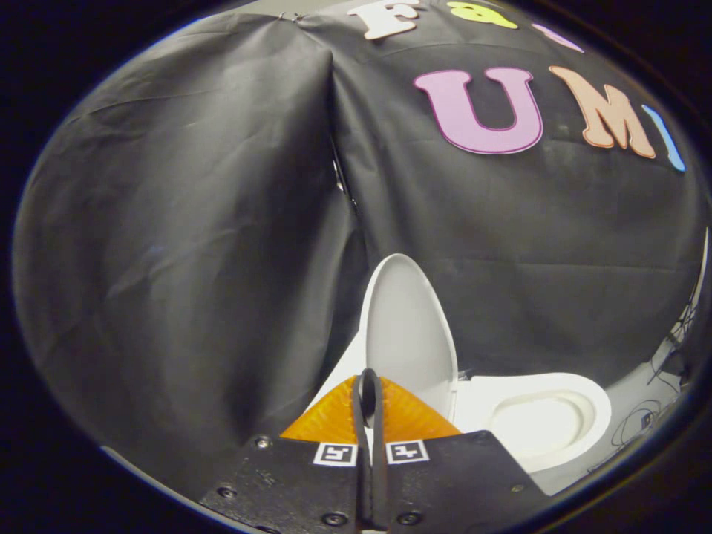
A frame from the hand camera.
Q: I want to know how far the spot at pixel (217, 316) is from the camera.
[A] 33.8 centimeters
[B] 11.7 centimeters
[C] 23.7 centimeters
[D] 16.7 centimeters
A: A
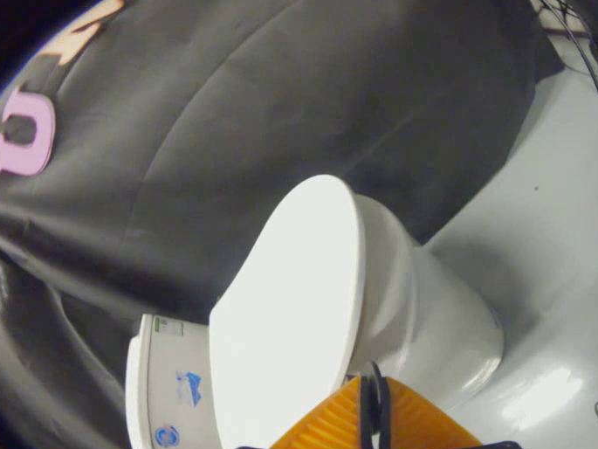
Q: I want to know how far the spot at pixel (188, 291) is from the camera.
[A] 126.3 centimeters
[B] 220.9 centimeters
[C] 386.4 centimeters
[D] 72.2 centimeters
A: D
